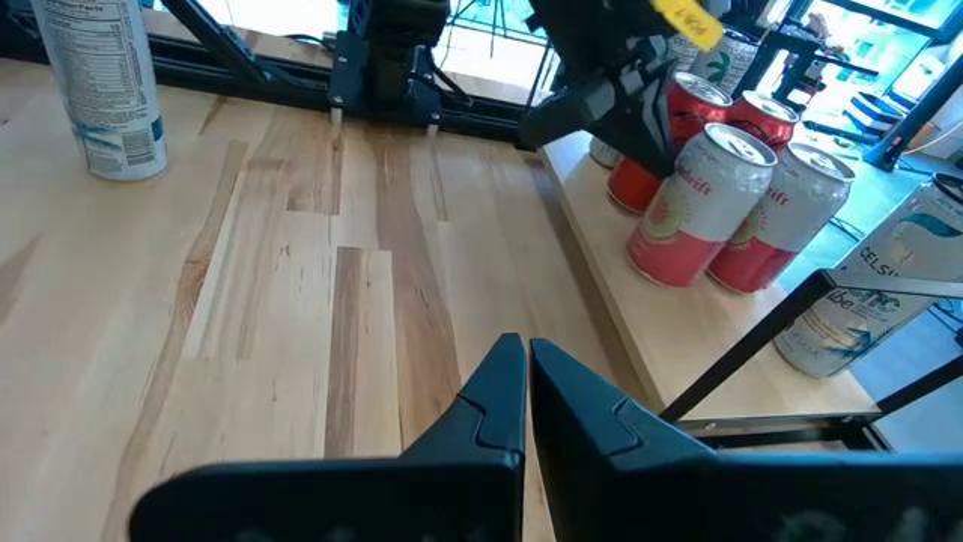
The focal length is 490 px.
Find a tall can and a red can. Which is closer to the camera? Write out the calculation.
Tall can: at (92, 29), depth ~ 30.7 cm
Red can: at (760, 115), depth ~ 42.9 cm
Depths: 30.7 < 42.9
Closer to the camera: tall can
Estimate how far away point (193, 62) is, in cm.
51.9
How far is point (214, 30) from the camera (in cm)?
46.6
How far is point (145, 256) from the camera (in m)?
0.340
